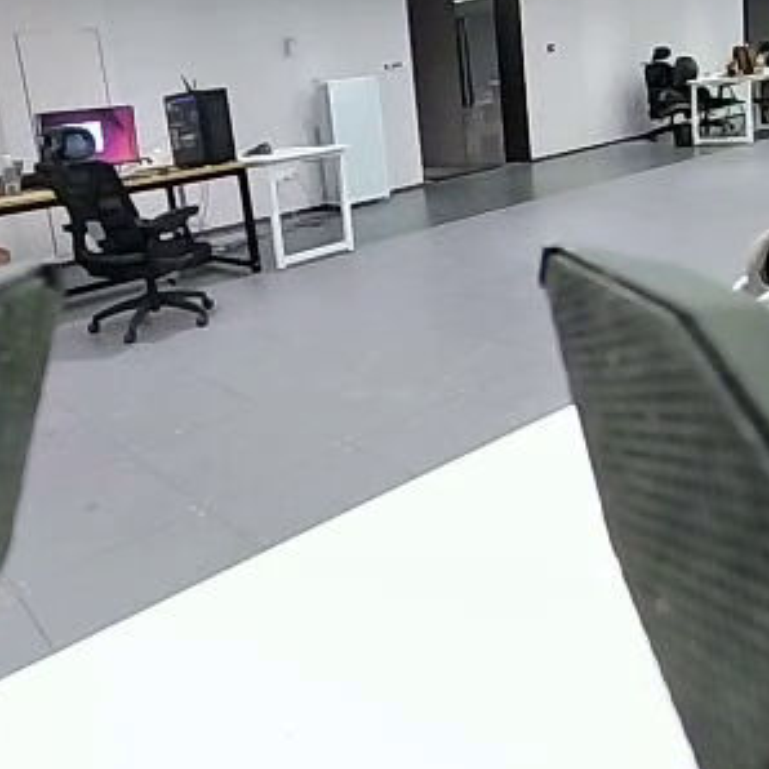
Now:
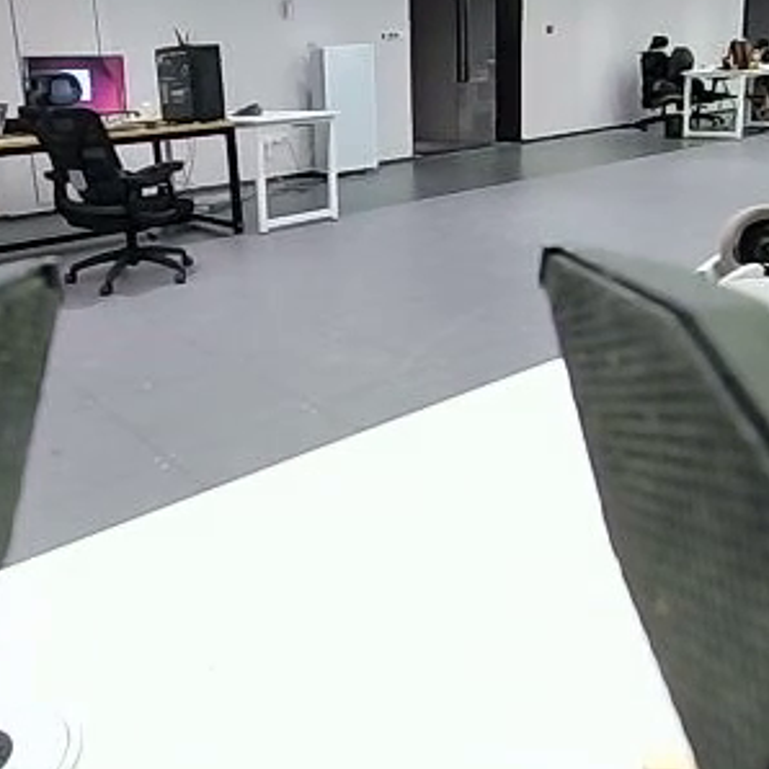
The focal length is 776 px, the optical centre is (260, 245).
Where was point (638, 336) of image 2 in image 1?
on the gripper
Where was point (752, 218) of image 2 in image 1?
out of view
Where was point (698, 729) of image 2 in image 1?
on the gripper
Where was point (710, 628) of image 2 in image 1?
on the gripper
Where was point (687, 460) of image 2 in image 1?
on the gripper
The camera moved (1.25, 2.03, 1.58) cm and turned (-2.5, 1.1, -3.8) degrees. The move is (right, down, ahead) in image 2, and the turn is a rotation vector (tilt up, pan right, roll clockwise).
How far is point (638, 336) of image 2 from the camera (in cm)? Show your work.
Same point in image 1: it moves with the camera, so can't triangulate
Depth ≈ 7.4 cm
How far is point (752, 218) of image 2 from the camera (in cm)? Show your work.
Same point in image 1: out of view, so can't triangulate
Depth ≈ 84.0 cm
